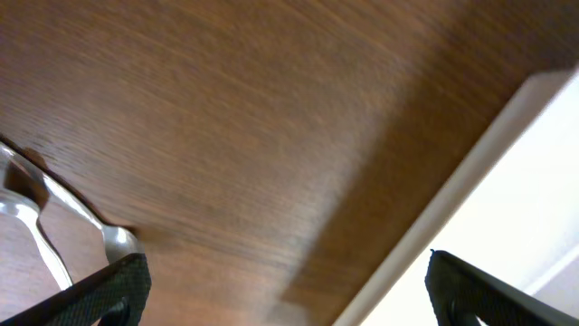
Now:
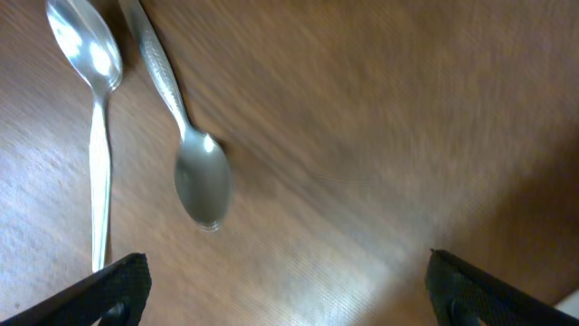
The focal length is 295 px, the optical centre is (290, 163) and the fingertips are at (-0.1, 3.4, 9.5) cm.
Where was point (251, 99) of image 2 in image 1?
[140, 198]
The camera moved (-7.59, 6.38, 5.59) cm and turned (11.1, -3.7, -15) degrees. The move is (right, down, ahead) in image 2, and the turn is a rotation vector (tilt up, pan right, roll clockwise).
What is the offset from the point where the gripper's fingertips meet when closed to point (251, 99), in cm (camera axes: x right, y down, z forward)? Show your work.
In image 1: (140, 198)
Lens distortion: small
Without the rotation = (140, 198) rotated by (-11.1, 3.7, 15) degrees = (148, 217)
Disparity in y = 217 - 99 = 118 px
Pixels from centre = 217 - 163 = 54 px
Depth = (focal length · move down - pixels from centre · move ahead) / disparity = (295 · 6.38 - 54 · 5.59) / 118 = (1882.1 - 301.86) / 118 = 1580.24 / 118 = 13.4 cm
Right of the camera = (x - centre x) · depth / focal length = (251 - 290) · 13.4 / 295 = -1.8 cm
Down from the camera = (y - centre y) · depth / focal length = (99 - 163) · 13.4 / 295 = -2.9 cm
From the fingertips = (right, down, depth) - fingertips = (-1.8, -2.9, 13.4) - (-0.1, 3.4, 9.5) = (-1.7, -6.3, 3.9) cm
Between the fingers? no
